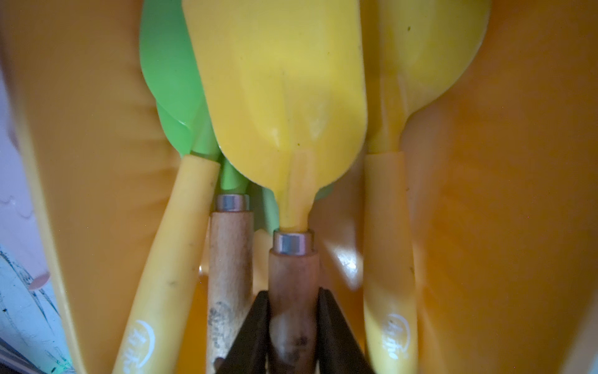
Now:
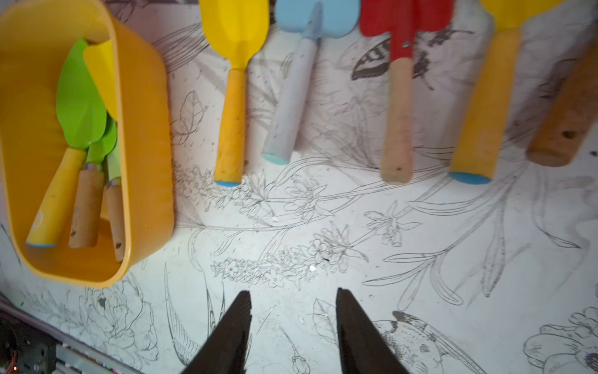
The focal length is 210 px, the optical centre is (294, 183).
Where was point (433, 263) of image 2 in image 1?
out of view
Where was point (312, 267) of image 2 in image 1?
out of view
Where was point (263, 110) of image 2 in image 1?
out of view
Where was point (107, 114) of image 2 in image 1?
hidden
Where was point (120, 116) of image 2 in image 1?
out of view
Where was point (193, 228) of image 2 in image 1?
hidden
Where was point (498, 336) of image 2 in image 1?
out of view
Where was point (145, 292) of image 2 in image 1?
out of view
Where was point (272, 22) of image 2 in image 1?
out of view
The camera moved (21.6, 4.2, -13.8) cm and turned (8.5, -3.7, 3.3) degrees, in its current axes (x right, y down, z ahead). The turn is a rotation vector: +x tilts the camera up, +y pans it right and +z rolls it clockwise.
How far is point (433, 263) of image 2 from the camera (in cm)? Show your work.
In image 1: out of view, so can't triangulate
Depth by eye ~ 18.5 cm
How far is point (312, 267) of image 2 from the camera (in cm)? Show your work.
In image 1: out of view, so can't triangulate
Depth by eye ~ 21.2 cm
